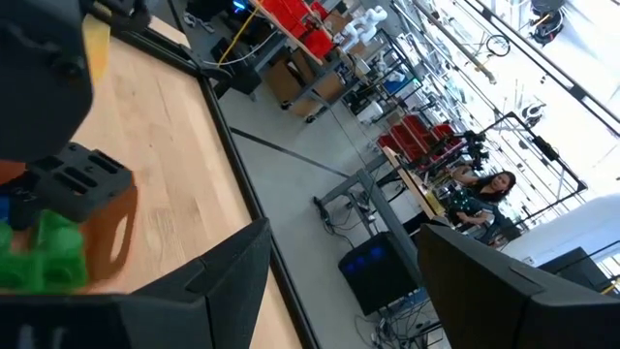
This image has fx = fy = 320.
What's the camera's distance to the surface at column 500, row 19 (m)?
It's roughly 3.810 m from the lens.

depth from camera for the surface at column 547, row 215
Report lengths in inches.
Around 133.6 in.

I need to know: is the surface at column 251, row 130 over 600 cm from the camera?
no

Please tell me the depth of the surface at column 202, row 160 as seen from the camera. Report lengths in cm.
55.7 cm.

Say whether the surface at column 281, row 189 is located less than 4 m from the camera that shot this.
yes

